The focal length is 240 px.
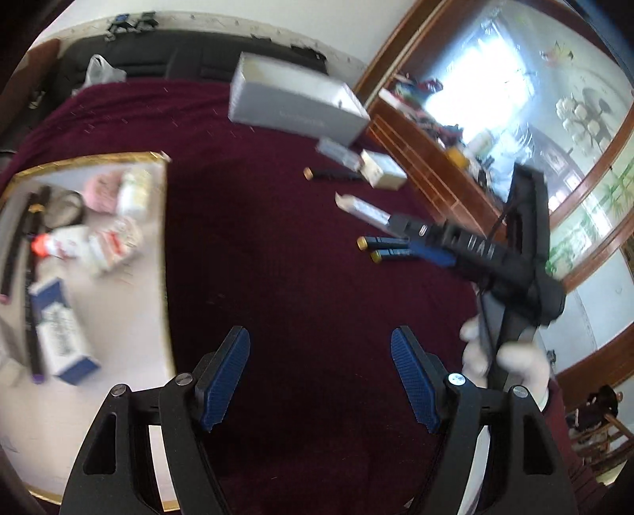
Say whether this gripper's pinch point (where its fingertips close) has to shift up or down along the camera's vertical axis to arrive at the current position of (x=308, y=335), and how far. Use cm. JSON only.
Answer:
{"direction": "down", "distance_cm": 2.7}

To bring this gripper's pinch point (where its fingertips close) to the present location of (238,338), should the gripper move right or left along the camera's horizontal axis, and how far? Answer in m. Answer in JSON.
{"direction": "left", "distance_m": 0.035}

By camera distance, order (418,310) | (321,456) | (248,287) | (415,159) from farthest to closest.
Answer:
1. (415,159)
2. (418,310)
3. (248,287)
4. (321,456)

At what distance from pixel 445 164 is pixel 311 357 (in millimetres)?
1044

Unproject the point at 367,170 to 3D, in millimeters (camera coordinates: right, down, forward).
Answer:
(102, -201, 463)

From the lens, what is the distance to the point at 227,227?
24.6 cm

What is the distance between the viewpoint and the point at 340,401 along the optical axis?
196 mm

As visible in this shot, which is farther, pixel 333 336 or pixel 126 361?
pixel 333 336

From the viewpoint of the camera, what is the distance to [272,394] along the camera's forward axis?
0.572 feet

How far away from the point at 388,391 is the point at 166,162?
33.6 centimetres

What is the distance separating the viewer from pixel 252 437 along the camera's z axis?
0.482ft

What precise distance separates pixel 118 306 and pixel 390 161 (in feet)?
1.798

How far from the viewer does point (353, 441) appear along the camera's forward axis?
0.577ft

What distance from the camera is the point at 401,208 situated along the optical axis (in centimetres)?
46.9

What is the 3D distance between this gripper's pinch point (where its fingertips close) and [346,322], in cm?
12.4

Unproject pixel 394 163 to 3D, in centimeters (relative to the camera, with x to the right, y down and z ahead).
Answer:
(17.6, -24.1, 50.0)

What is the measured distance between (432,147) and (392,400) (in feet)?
3.611

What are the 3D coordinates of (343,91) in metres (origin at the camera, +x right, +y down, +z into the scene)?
(0.068, -0.465, 0.511)

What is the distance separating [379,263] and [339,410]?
204mm

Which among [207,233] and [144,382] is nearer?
[144,382]

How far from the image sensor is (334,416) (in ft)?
0.607

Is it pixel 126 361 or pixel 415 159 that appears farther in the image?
pixel 415 159

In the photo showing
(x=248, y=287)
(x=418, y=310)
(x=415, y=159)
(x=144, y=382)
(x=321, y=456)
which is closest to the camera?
(x=144, y=382)

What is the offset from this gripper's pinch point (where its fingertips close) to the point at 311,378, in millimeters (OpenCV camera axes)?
(-5, 61, 67)

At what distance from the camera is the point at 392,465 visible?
0.565ft

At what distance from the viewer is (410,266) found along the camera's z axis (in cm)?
36.3

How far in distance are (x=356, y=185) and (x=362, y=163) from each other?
0.218ft
